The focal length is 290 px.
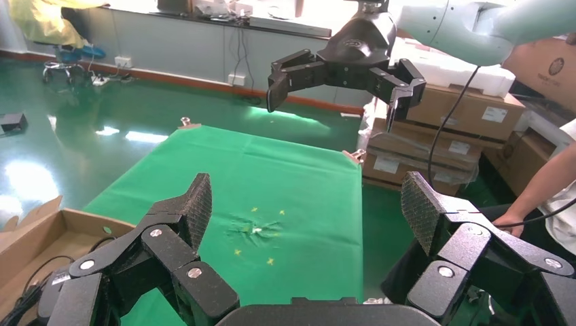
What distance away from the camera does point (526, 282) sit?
0.093 meters

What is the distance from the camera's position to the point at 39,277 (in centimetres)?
48.0

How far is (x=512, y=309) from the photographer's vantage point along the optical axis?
0.099 meters

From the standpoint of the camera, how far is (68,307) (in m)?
0.076

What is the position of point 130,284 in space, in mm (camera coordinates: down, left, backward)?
(40, 51, -98)

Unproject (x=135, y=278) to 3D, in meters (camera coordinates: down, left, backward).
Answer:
(0.038, 0.049, -0.098)

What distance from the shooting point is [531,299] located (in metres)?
0.090

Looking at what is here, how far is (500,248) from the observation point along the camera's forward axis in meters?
0.101

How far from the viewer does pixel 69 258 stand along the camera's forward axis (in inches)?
19.85

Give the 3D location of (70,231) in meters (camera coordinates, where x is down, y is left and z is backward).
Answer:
(0.126, 0.392, -0.545)

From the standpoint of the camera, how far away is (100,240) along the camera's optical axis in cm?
54.1

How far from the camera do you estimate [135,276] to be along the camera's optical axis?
98 millimetres

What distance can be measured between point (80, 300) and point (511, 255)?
0.129 metres
